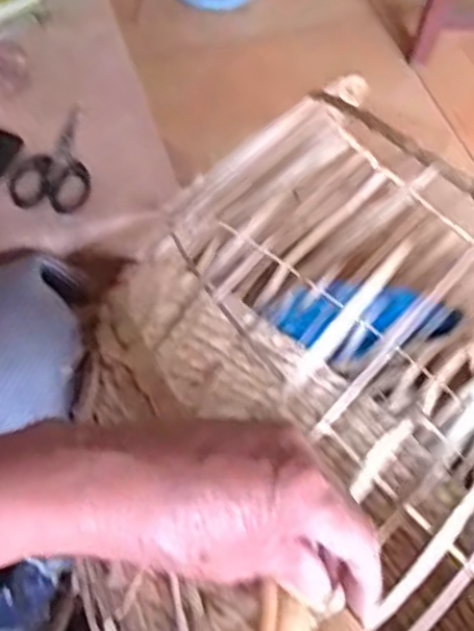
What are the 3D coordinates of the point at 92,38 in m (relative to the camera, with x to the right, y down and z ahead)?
(-0.138, -0.264, 0.695)

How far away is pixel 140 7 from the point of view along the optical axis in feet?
4.247

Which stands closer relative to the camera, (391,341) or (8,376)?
(8,376)

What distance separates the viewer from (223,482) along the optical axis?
35.2cm

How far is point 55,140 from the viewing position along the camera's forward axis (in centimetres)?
64.2

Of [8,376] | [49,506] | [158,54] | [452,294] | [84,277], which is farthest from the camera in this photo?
[158,54]

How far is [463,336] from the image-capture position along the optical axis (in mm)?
923

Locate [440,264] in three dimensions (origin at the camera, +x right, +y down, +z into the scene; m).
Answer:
(0.230, -0.060, 0.884)

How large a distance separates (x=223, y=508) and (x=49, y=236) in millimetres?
321

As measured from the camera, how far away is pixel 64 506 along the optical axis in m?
0.338

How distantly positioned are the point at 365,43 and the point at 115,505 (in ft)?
3.895

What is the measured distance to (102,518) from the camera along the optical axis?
1.121 feet

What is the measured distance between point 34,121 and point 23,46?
92 millimetres

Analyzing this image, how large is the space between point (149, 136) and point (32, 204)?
12.7 centimetres

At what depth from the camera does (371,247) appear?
88.3cm

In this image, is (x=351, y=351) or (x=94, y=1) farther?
(x=351, y=351)

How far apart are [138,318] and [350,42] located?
3.192 feet

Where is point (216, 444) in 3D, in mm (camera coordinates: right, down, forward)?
(-10, 58, 367)

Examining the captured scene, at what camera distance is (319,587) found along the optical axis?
1.350ft

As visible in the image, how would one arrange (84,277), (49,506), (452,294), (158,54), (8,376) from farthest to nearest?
(158,54), (452,294), (84,277), (8,376), (49,506)

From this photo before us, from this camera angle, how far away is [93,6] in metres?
0.709

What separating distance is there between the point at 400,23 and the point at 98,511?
1337 mm

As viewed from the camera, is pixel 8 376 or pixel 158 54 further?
pixel 158 54
